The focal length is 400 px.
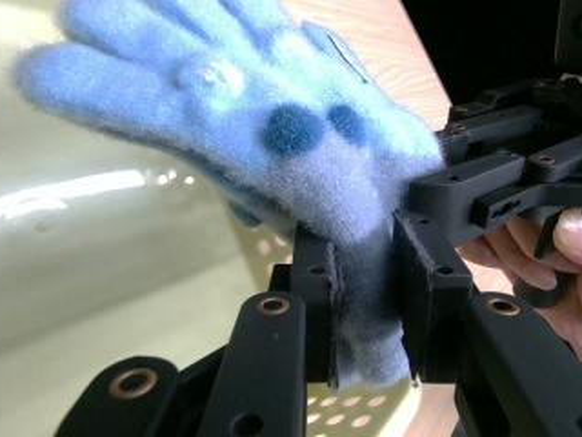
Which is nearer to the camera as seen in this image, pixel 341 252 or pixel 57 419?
pixel 341 252

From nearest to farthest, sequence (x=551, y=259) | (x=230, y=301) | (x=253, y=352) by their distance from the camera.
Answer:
(x=253, y=352)
(x=551, y=259)
(x=230, y=301)

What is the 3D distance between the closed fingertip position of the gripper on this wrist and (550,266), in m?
0.115

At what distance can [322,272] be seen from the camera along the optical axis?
7.1 cm

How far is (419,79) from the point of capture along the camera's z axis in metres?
0.575

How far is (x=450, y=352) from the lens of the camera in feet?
0.214

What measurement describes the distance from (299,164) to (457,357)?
0.151 feet

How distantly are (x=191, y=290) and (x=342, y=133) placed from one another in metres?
0.163

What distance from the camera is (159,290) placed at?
21.3 centimetres

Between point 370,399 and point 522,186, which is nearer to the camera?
point 522,186

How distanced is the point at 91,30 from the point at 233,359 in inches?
2.80

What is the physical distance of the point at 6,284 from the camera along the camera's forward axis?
17.4 centimetres

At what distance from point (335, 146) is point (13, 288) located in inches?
6.31

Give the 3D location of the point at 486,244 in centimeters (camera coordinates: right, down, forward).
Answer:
(9.8, 1.3, 18.8)

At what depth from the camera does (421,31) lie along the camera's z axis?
0.685 meters

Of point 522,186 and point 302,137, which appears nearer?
point 302,137

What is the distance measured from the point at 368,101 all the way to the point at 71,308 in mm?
162

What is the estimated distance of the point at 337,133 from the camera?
8.7 cm

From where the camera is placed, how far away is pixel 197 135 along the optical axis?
0.256 ft

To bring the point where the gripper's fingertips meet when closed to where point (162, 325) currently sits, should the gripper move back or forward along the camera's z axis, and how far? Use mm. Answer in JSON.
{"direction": "forward", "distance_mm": 96}

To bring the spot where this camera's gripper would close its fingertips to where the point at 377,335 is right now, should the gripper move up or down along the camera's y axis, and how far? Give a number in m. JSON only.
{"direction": "down", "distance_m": 0.018}

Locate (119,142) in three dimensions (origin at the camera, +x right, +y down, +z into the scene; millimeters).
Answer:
(-94, -42, 226)

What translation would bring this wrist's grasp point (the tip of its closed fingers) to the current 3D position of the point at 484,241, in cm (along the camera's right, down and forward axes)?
(7.6, 0.4, 7.7)

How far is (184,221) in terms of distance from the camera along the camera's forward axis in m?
0.236

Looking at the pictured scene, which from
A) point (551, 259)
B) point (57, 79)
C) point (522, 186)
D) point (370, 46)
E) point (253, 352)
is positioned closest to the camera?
point (253, 352)

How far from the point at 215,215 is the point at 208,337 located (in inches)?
2.88

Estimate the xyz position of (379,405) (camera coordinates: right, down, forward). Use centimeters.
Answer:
(4.3, 9.1, 18.8)
